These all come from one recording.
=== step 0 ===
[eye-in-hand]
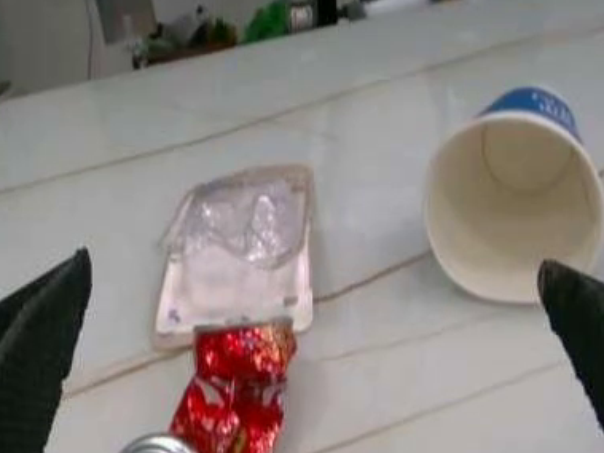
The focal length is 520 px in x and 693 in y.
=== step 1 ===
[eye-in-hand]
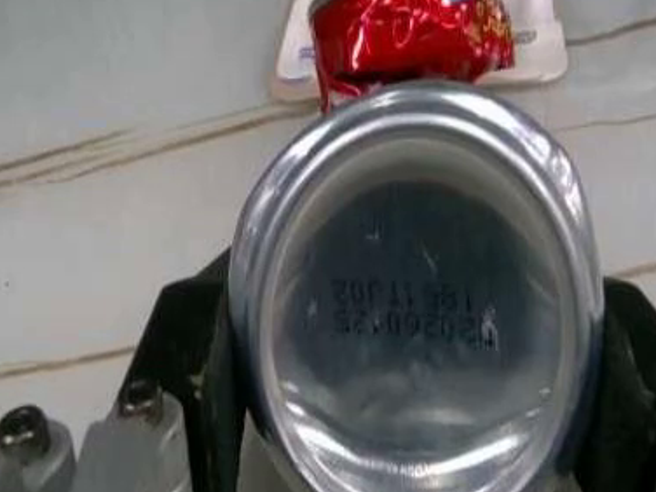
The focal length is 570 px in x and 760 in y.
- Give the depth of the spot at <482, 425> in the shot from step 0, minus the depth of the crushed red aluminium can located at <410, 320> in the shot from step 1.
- 12.9 cm
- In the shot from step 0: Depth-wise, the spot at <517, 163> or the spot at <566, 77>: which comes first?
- the spot at <517, 163>
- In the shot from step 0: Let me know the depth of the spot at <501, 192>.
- 28.4 cm
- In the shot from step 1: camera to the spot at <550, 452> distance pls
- 9.9 cm
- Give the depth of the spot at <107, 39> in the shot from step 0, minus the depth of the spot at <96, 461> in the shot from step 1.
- 170.7 cm
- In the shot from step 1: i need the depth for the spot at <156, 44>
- 27.9 cm
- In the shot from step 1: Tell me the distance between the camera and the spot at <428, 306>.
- 10.6 cm
